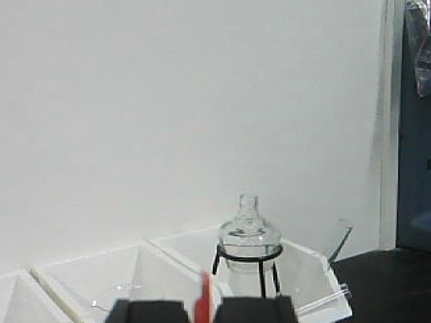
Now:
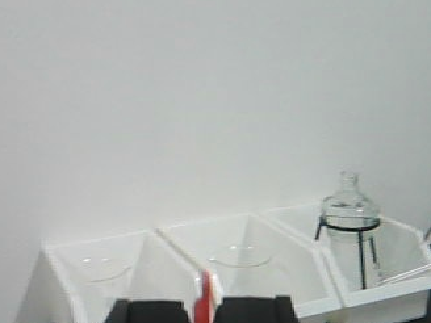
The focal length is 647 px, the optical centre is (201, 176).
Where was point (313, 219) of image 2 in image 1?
[210, 248]
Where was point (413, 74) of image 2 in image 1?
[313, 83]
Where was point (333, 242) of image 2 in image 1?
[232, 274]
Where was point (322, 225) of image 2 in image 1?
[220, 255]
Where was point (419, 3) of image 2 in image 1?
[318, 7]
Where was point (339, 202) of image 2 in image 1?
[238, 230]
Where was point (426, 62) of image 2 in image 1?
[326, 70]
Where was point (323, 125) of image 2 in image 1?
[220, 141]
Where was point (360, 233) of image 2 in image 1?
[261, 262]
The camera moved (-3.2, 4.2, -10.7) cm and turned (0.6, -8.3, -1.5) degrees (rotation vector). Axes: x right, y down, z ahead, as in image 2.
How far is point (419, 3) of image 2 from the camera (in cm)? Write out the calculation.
Same point in image 1: (318, 7)
Lens distortion: small
With the camera's turn undone = (318, 7) rotated by (-0.6, 8.3, 1.5) degrees = (422, 12)
Disparity in y = 12 - 3 = 9 px, too small to triangulate
Depth by eye ≈ 101.6 cm
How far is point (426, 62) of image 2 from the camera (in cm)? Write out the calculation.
Same point in image 1: (326, 70)
Lens distortion: small
With the camera's turn undone = (326, 70) rotated by (-0.6, 8.3, 1.5) degrees = (429, 78)
Disparity in y = 78 - 62 = 16 px
Pixels from centre = 78 - 176 = -98 px
Depth = (focal length × move down - pixels from centre × move ahead) / disparity = (647 × 4.2 - (-98) × (-10.7)) / 16 = (2717.4 - 1048.6) / 16 = 1668.8 / 16 = 104.3 cm
